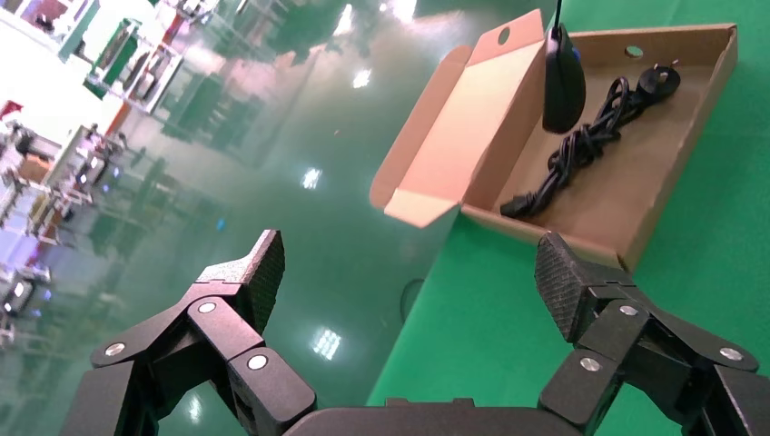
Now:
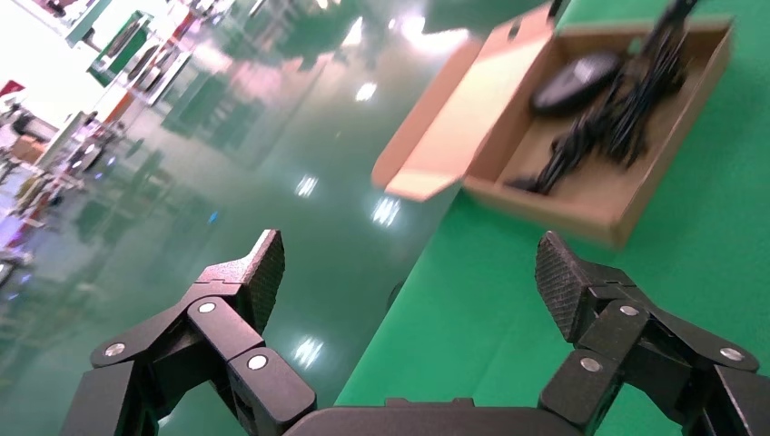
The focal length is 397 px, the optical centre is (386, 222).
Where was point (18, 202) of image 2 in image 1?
[31, 221]
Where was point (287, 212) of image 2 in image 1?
[292, 210]
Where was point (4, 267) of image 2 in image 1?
[26, 285]
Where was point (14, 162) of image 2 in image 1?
[22, 182]
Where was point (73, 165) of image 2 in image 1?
[80, 180]
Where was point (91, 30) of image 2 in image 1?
[81, 42]
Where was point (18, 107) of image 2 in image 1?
[20, 128]
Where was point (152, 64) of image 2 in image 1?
[145, 72]
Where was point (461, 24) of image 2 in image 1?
[456, 5]
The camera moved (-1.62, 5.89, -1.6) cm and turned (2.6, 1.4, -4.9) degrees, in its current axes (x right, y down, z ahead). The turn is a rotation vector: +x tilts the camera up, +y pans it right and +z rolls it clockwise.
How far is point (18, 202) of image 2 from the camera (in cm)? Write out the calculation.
Match in image 1: (31, 221)
Lens distortion: small
With the camera's turn undone = (31, 221) rotated by (-2.6, -1.4, 4.9) degrees = (14, 208)
Shift in y = 208 - 202 = 6 px, too small to triangulate
Depth by eye ≈ 449.0 cm
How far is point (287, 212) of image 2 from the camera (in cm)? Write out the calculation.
Match in image 1: (292, 210)
Lens distortion: small
With the camera's turn undone = (292, 210) rotated by (-2.6, -1.4, 4.9) degrees = (282, 220)
Shift in y = 220 - 212 = 8 px, too small to triangulate
Depth by eye ≈ 211.4 cm
